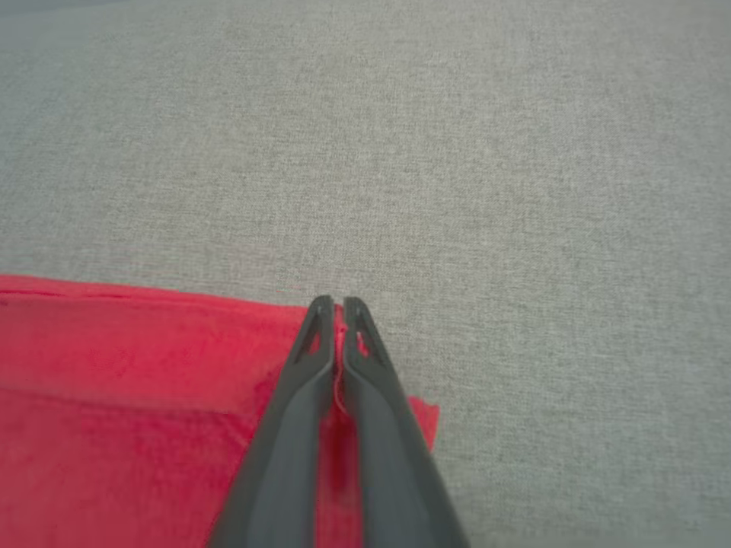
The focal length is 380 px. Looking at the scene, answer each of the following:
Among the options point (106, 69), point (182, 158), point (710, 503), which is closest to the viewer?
point (710, 503)

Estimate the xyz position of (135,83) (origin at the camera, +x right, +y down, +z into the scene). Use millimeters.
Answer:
(-146, -122, 221)

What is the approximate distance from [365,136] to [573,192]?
0.10 meters

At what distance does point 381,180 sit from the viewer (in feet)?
0.62

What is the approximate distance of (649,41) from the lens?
0.763ft

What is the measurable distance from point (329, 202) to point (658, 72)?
0.659ft

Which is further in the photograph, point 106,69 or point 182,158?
point 106,69

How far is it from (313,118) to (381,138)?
0.04 metres

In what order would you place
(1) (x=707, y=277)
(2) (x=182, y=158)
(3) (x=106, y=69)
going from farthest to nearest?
(3) (x=106, y=69)
(2) (x=182, y=158)
(1) (x=707, y=277)

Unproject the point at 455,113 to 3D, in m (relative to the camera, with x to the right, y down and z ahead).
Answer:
(0.047, -0.085, 0.205)

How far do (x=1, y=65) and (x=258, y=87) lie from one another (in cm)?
21.2

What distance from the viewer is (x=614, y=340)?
161mm

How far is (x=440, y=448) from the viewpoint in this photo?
146 millimetres

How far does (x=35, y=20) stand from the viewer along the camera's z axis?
266mm

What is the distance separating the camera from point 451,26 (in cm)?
23.9

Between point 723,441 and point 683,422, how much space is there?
0.62 inches

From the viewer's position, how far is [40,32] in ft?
0.84

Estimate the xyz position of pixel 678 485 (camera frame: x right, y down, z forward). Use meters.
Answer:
(0.113, 0.077, 0.144)

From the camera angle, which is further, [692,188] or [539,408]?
[692,188]

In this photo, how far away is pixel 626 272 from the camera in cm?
17.1

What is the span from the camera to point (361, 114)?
8.07 inches

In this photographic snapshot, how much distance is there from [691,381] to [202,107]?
268 millimetres
